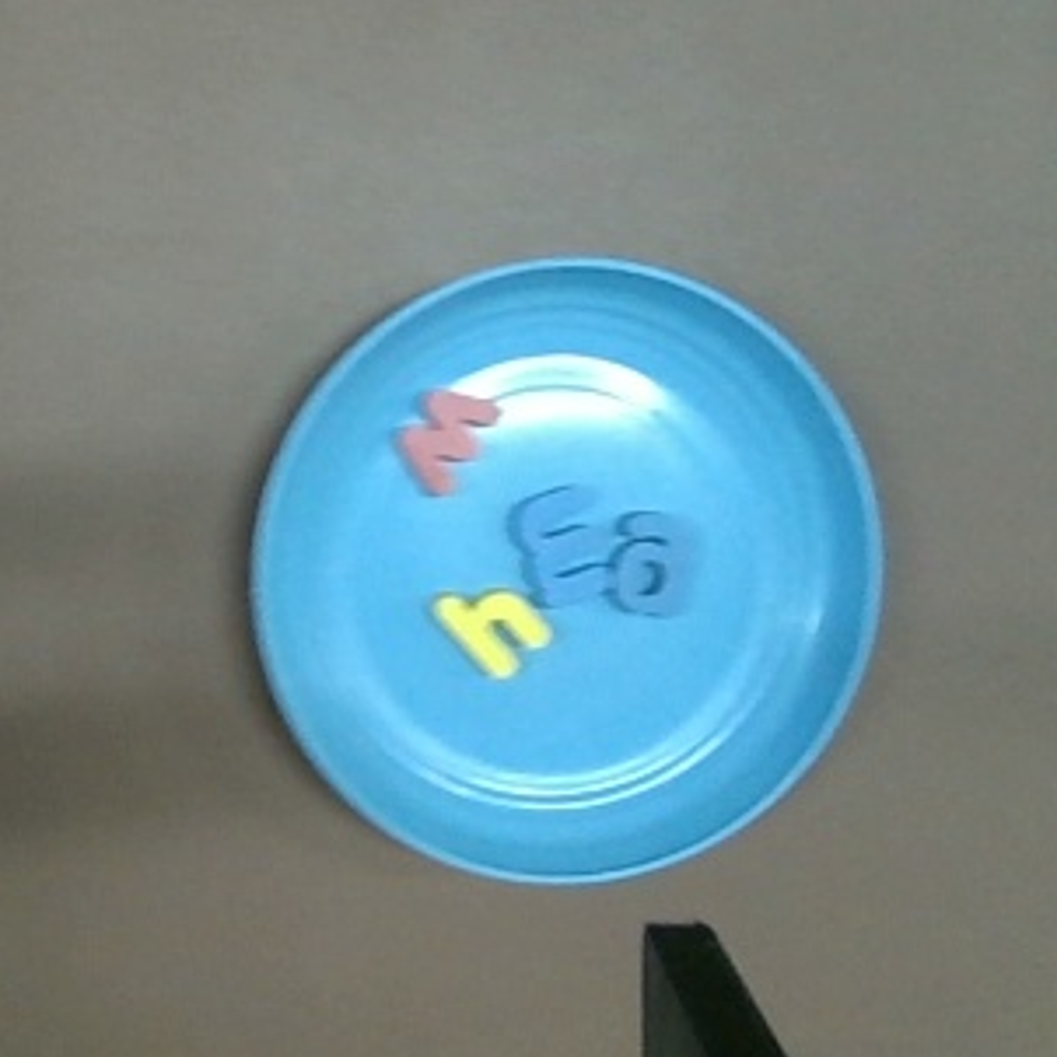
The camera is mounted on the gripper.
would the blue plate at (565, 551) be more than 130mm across Yes.
